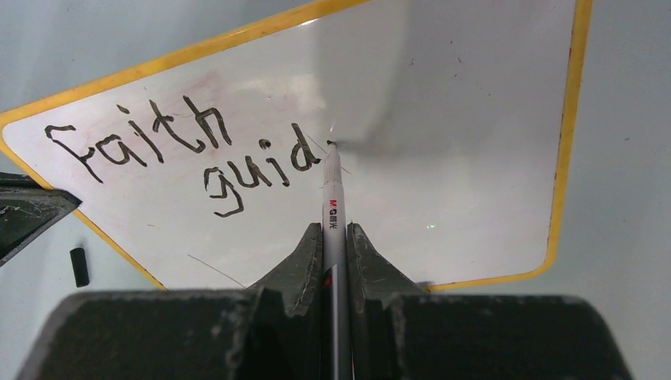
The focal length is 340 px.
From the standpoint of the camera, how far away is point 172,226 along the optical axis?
8.86 inches

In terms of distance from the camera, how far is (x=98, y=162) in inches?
7.60

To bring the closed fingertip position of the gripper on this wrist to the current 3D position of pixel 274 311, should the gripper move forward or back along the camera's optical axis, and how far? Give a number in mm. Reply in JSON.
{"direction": "back", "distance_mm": 115}

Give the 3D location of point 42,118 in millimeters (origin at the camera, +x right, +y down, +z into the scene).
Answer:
(-155, -38, 176)

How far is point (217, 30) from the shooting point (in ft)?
1.188

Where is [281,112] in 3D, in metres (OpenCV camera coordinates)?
(-0.028, -0.039, 0.165)

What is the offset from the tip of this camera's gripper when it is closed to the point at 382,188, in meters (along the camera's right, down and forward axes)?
(0.025, -0.019, 0.043)

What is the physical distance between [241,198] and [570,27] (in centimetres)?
18.0

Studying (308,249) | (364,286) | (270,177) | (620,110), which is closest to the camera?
(364,286)

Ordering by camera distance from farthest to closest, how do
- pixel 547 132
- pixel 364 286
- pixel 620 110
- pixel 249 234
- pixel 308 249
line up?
pixel 620 110 → pixel 249 234 → pixel 547 132 → pixel 308 249 → pixel 364 286

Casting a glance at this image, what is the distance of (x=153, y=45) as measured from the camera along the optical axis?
0.384 m

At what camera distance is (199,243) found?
0.771 feet

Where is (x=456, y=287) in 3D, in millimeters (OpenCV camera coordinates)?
(84, 68, 241)

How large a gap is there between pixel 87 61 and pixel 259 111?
37.9 cm

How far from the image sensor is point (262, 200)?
0.673 feet

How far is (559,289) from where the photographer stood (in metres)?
0.251

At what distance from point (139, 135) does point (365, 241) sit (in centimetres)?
13.8

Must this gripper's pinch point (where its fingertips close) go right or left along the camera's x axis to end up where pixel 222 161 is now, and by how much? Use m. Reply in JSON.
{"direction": "left", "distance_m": 0.063}

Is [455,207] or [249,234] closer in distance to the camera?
[455,207]

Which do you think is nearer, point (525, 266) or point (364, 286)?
point (364, 286)

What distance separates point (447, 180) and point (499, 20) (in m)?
0.082

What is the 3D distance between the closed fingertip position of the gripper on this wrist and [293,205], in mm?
63

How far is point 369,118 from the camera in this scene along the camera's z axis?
16.4cm

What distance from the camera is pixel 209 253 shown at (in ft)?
0.793

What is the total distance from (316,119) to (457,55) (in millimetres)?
70

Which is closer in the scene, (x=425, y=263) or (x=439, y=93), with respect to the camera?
(x=439, y=93)

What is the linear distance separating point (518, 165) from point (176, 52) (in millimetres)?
175
